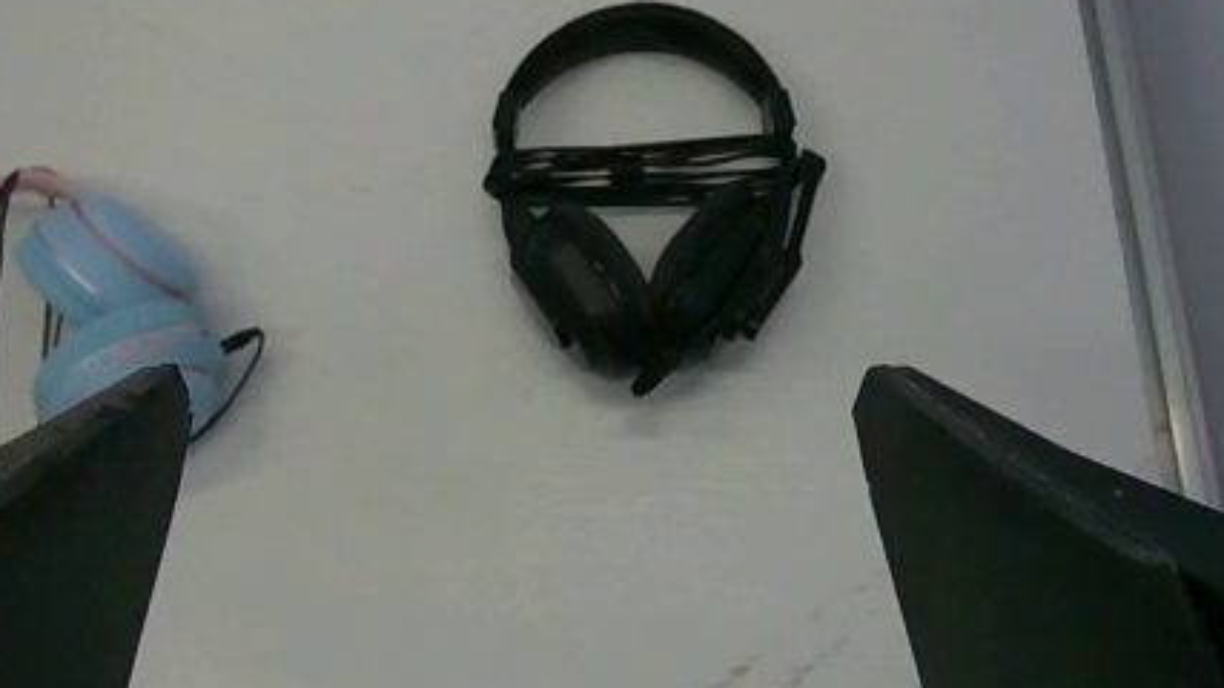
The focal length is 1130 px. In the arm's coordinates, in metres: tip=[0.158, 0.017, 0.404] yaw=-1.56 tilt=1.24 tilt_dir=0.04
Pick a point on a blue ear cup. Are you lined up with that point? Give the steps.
Blue ear cup: at (136, 336)
Going straight down, the gripper lands at: (611, 589)
Gap right in the picture ≈ -0.221 m
Gap up in the picture ≈ 0.113 m
Picture right, in the arm's axes = (cos(yaw), sin(yaw)) = (cos(-1.56), sin(-1.56)) = (0.011, -1.000)
Picture up, in the arm's axes = (-sin(yaw), cos(yaw)) = (1.000, 0.011)
Move = gap right * picture right + gap up * picture up = -0.221 * (0.011, -1.000) + 0.113 * (1.000, 0.011) = (0.111, 0.222) m
Goal = tip + move = (0.158, 0.017) + (0.111, 0.222) = (0.269, 0.239) m
Length of the move = sqrt(0.111^2 + 0.222^2) = 0.248 m
Lined up (within 0.02 m)? 0.248 >= 0.02, so no
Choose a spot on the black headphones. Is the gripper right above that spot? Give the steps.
Black headphones: at (723, 276)
Going straight down, the gripper lands at: (611, 589)
Gap right in the picture ≈ 0.057 m
Gap up in the picture ≈ 0.131 m
Picture right, in the arm's axes = (cos(yaw), sin(yaw)) = (cos(-1.56), sin(-1.56)) = (0.011, -1.000)
Picture up, in the arm's axes = (-sin(yaw), cos(yaw)) = (1.000, 0.011)
Move = gap right * picture right + gap up * picture up = 0.057 * (0.011, -1.000) + 0.131 * (1.000, 0.011) = (0.132, -0.056) m
Goal = tip + move = (0.158, 0.017) + (0.132, -0.056) = (0.290, -0.039) m
Length of the move = sqrt(0.132^2 + (-0.056)^2) = 0.143 m
Lined up (within 0.02 m)? 0.143 >= 0.02, so no
